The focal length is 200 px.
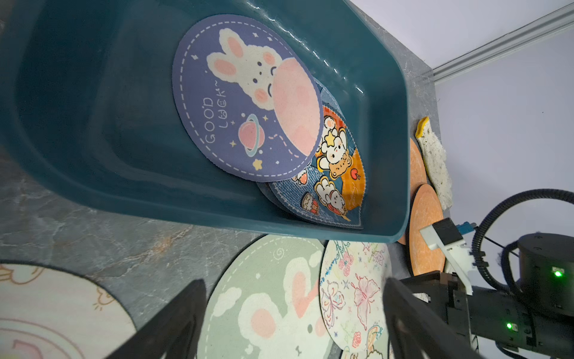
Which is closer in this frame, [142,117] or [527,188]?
[142,117]

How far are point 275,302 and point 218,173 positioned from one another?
0.145 metres

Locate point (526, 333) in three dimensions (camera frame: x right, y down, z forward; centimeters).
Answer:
(24.5, 15.1, 20.7)

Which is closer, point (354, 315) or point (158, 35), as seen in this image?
point (158, 35)

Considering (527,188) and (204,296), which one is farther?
(527,188)

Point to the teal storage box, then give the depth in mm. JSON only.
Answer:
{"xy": [93, 124], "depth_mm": 149}

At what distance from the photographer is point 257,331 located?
206 mm

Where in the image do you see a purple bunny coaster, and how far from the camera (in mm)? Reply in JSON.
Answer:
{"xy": [242, 102], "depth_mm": 208}

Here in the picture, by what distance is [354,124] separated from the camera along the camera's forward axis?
0.327 metres

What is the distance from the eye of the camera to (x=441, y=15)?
431 millimetres

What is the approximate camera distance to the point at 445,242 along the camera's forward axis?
0.257m

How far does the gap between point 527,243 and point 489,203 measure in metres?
0.444

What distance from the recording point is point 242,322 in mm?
198

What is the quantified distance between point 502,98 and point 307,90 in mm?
588

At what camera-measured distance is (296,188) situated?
0.764ft

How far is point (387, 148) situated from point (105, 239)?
0.338 metres

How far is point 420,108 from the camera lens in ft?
1.699

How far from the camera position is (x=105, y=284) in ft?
0.475

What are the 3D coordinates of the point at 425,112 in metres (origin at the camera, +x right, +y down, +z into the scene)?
(0.363, -0.159, 0.533)
